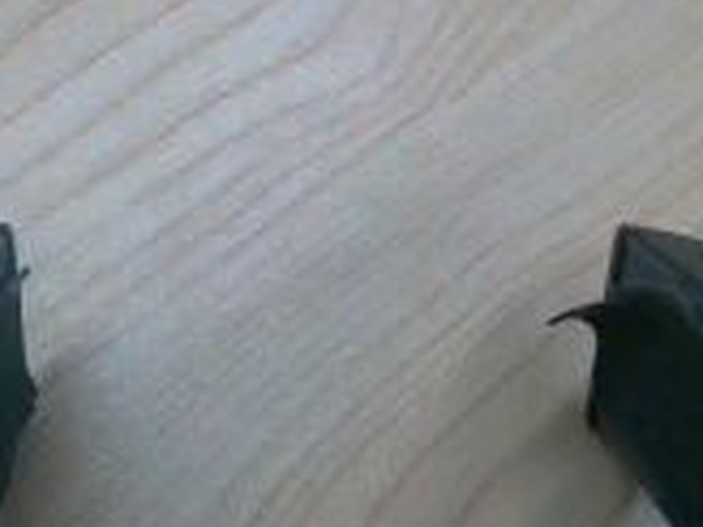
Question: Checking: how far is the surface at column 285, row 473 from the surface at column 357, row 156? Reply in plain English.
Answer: Measured in 3D, the distance from the surface at column 285, row 473 to the surface at column 357, row 156 is 0.044 metres.

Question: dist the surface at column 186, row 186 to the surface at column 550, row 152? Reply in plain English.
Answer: The distance separating the surface at column 186, row 186 and the surface at column 550, row 152 is roughly 0.049 metres.

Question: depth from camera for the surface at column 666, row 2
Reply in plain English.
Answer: From the viewpoint of this photo, the surface at column 666, row 2 is 0.144 metres away.

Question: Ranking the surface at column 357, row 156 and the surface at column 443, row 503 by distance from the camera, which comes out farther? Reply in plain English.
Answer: Between the surface at column 357, row 156 and the surface at column 443, row 503, the one lying at greater depth is the surface at column 357, row 156.

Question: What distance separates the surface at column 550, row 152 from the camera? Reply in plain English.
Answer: Along the camera's viewing axis, the surface at column 550, row 152 is 0.129 metres out.

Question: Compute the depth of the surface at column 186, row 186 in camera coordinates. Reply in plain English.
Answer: The surface at column 186, row 186 lies at roughly 0.121 metres from the camera.

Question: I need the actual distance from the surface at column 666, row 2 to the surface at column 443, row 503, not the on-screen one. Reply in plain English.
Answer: As the crow flies, the surface at column 666, row 2 to the surface at column 443, row 503 is 0.084 metres.

